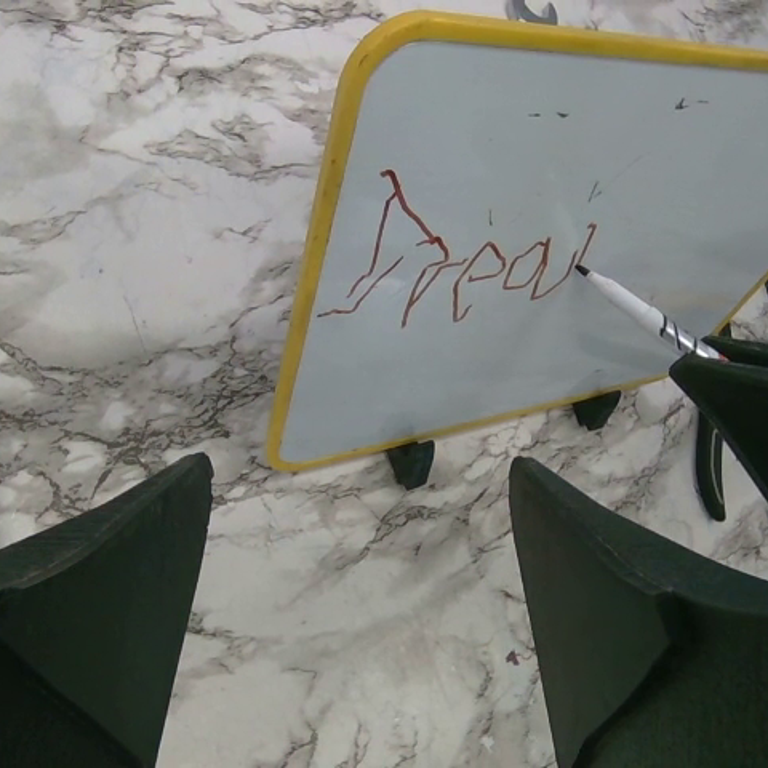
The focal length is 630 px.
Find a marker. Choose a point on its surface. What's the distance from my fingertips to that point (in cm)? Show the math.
Where the fingertips would meet: pixel (359, 471), depth: about 14.9 cm
Marker: pixel (644, 312), depth: about 25.9 cm
Ahead = object depth - fingertip depth = 25.9 - 14.9 = 11.0 cm
Right of the fingertips: about 11.3 cm
Down from the fingertips: about -5.2 cm
Straight-line distance = sqrt(ahead^2 + right^2 + down^2) = sqrt(11.0^2 + 11.3^2 + (-5.2)^2) = 16.6 cm
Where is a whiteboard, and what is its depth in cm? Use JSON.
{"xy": [504, 152], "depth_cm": 19.8}
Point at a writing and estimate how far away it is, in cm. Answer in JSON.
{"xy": [490, 264], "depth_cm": 24.2}
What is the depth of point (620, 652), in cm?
8.0
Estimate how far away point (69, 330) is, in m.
0.30
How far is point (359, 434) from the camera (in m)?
0.31
